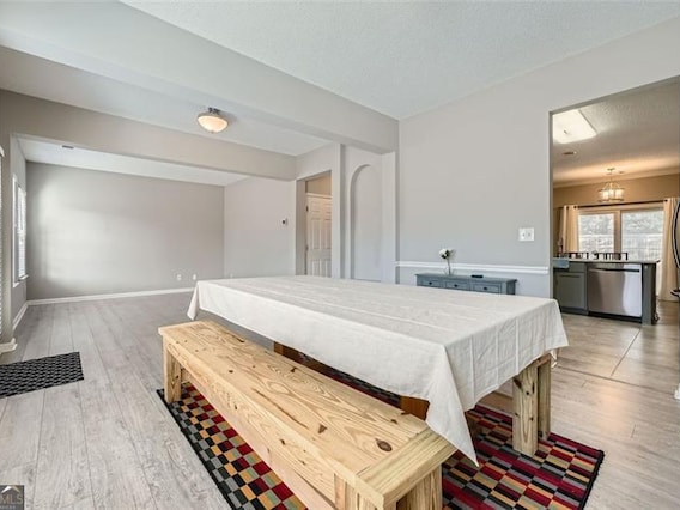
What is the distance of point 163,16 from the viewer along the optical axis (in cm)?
223

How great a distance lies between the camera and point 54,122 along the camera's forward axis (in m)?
3.45

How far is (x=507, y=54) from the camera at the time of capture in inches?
108

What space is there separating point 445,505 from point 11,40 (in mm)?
3299

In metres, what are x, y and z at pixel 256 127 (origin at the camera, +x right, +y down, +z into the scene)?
(-1.10, -1.68, 4.31)

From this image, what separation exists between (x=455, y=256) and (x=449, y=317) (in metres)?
2.44

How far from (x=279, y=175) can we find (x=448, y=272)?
3283 mm

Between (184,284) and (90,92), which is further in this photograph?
(184,284)

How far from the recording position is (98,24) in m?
2.05

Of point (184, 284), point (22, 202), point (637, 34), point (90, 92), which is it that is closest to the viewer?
point (637, 34)

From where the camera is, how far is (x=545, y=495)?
141 cm

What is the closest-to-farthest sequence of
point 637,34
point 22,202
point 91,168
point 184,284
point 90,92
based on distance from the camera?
point 637,34, point 90,92, point 22,202, point 91,168, point 184,284

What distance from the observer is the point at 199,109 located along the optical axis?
371cm

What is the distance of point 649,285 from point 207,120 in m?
6.00

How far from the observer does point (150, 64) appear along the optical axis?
2244 mm

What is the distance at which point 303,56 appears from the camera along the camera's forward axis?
2.73 meters

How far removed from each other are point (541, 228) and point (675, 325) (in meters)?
3.25

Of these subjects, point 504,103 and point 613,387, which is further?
point 504,103

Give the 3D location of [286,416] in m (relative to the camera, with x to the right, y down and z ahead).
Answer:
(-0.19, 0.56, 1.14)

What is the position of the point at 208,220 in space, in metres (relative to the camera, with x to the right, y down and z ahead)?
(-3.23, -0.84, 8.02)

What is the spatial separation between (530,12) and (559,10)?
18 centimetres

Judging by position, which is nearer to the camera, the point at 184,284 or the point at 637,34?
the point at 637,34

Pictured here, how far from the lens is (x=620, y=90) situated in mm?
2586
